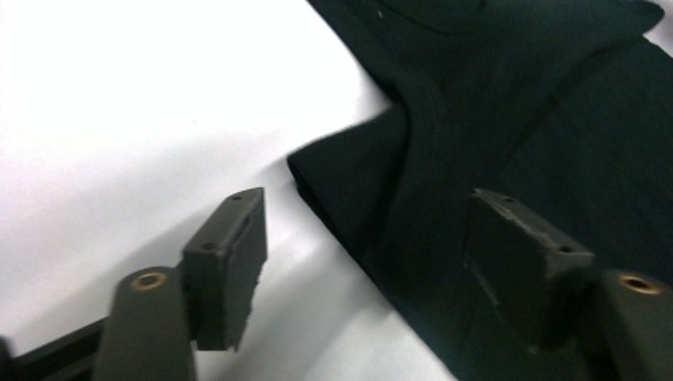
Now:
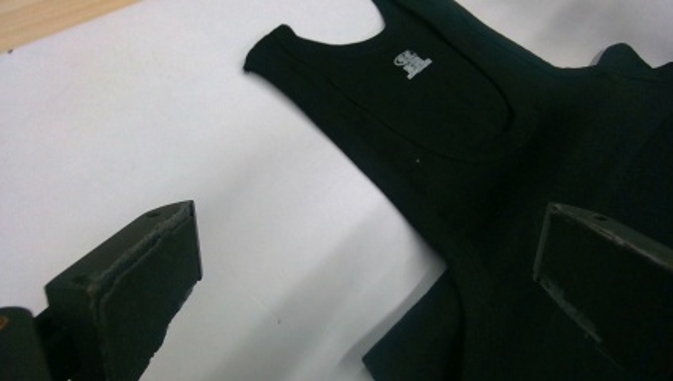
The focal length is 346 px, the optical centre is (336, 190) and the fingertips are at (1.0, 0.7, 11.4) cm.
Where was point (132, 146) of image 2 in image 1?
out of view
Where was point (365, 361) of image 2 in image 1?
[292, 157]
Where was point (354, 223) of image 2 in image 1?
[310, 59]
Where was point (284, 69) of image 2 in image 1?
out of view
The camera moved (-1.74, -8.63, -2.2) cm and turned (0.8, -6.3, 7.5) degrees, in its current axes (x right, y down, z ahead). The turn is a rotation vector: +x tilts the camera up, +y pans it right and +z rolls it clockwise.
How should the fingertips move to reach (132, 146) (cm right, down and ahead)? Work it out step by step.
Same point in image 1: out of view, so can't triangulate
Depth ≈ 20.5 cm
Right of the camera = (x − centre x) × depth / focal length = (132 − 336) × 20.5 / 346 = -12.1 cm
Down from the camera = (y − centre y) × depth / focal length = (146 − 190) × 20.5 / 346 = -2.6 cm
From the fingertips = (right, down, depth) − fingertips = (-12.1, -2.6, 20.5) − (1.0, 0.7, 11.4) = (-13.1, -3.3, 9.1) cm
Would the fingertips close on that exact spot? no
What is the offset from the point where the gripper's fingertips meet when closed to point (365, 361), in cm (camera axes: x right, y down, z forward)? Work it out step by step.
Same point in image 1: (292, 157)
Lens distortion: small
Without the rotation = (292, 157) rotated by (-0.8, 6.3, -7.5) degrees = (327, 166)
Disparity in y = 166 − 361 = -195 px
Pixels from centre = 166 − 190 = -24 px
Depth = (focal length × move down − pixels from centre × move ahead) / disparity = (346 × (-8.63) − (-24) × (-2.2)) / (-195) = (-2985.98 − 52.8) / (-195) = -3038.78 / (-195) = 15.6 cm
Right of the camera = (x − centre x) × depth / focal length = (365 − 336) × 15.6 / 346 = 1.3 cm
Down from the camera = (y − centre y) × depth / focal length = (361 − 190) × 15.6 / 346 = 7.7 cm
From the fingertips = (right, down, depth) − fingertips = (1.3, 7.7, 15.6) − (1.0, 0.7, 11.4) = (0.3, 7.0, 4.2) cm
Would the fingertips close on that exact spot? no
